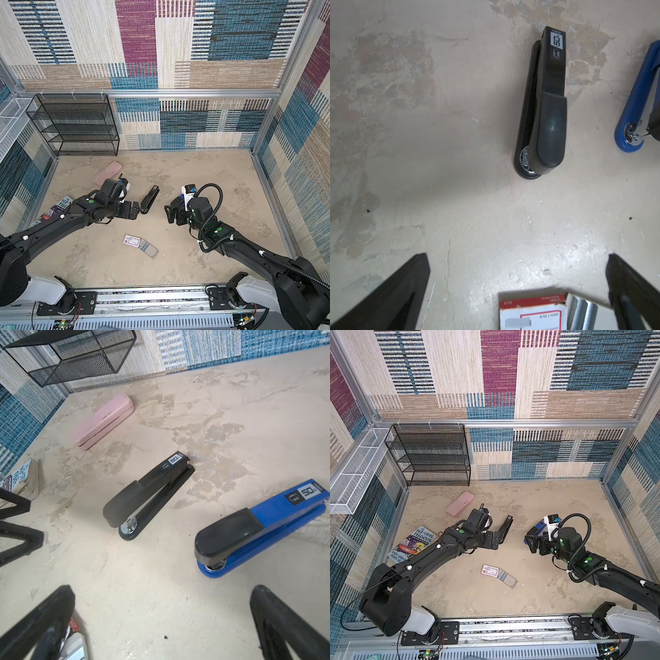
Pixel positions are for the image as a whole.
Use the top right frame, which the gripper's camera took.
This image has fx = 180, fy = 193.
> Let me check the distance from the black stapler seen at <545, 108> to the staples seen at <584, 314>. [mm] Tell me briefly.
Best guess: 208 mm.
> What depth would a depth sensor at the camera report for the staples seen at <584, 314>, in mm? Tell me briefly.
Depth: 194 mm.
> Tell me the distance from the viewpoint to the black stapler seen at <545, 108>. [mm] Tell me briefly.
About 154 mm from the camera.
